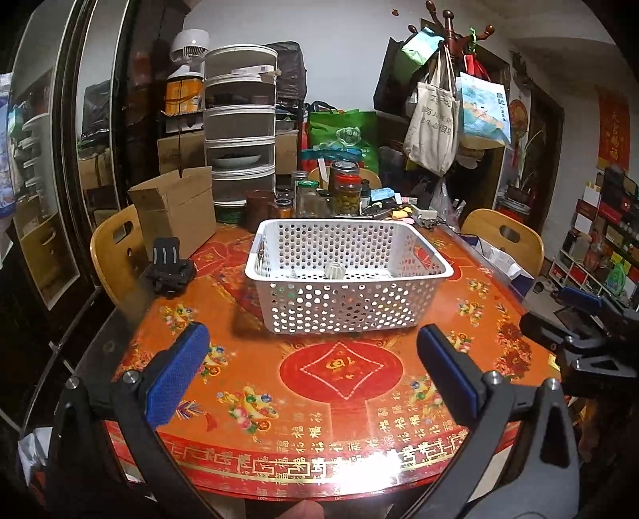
(1) Locate a cardboard box and estimate the distance from the camera (cm).
Solution: (175, 208), 48.8 cm
(2) Locate the red patterned table with one point.
Solution: (343, 371)
(3) How far is it from the surface at (150, 157) over to the surface at (182, 163)? Tell me briefly.
Solution: I'd say 19.4 cm.
(4) How far does the surface at (350, 318) lie from the point of view of this shot? Tell me briefly.
Solution: Close to 35.6 cm.
(5) Point to the white perforated basket, then give the depth in cm.
Solution: (403, 262), 49.5 cm
